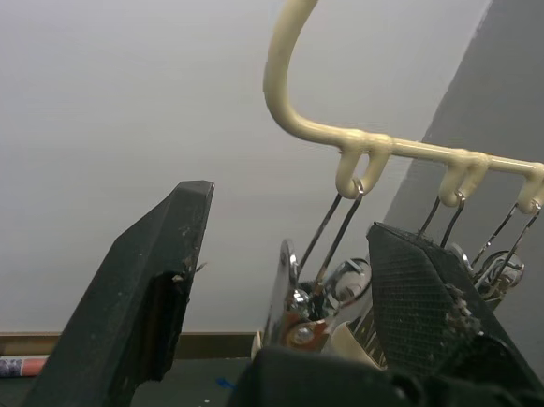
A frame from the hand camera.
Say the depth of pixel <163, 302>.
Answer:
6.6 centimeters.
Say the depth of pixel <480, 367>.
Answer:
6.2 centimeters.
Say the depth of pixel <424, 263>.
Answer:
7.9 centimeters.
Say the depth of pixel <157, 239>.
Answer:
7.1 centimeters.
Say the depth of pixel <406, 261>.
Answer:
8.4 centimeters.
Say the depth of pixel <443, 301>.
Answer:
7.1 centimeters.
